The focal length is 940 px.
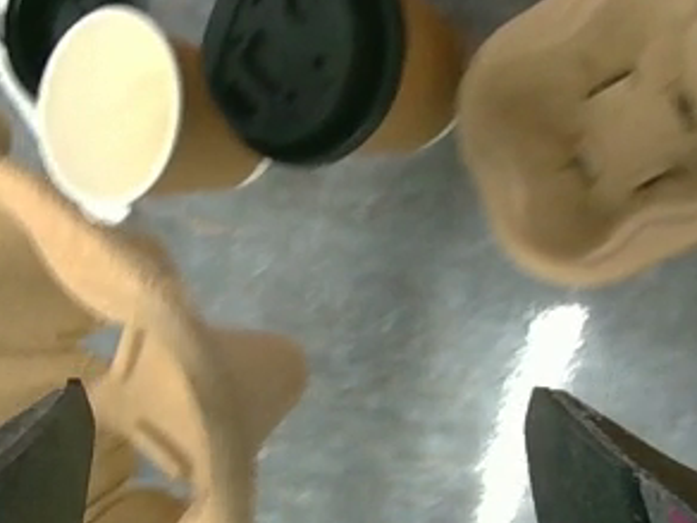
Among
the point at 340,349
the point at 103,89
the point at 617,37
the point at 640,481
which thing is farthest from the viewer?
the point at 340,349

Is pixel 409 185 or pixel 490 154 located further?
pixel 409 185

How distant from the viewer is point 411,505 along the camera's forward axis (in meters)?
0.438

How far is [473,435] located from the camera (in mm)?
421

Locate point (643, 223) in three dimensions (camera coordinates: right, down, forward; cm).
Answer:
(10.4, -1.3, 33.2)

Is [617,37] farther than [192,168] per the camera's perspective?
No

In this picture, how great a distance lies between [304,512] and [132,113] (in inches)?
8.45

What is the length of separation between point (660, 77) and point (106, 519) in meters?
0.266

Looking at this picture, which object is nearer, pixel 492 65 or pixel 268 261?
pixel 492 65

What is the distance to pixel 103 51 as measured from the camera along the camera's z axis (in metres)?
0.415

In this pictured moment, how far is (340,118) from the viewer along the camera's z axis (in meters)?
0.338

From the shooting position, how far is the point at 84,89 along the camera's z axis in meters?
0.422

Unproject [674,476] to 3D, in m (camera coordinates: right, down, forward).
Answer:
(0.035, 0.023, 0.102)

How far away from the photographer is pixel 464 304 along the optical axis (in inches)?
16.67

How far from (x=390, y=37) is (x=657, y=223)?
4.49 inches

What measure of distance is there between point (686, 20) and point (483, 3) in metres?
0.110

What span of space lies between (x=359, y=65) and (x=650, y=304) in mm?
154

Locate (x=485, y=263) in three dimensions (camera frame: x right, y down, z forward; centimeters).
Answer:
(6.1, 0.1, 41.8)

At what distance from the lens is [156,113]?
40.0cm

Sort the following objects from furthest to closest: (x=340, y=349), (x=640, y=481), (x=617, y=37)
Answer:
(x=340, y=349) > (x=617, y=37) > (x=640, y=481)

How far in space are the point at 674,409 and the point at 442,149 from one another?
0.492ft

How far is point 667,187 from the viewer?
1.174ft

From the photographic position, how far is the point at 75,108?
42.5 cm
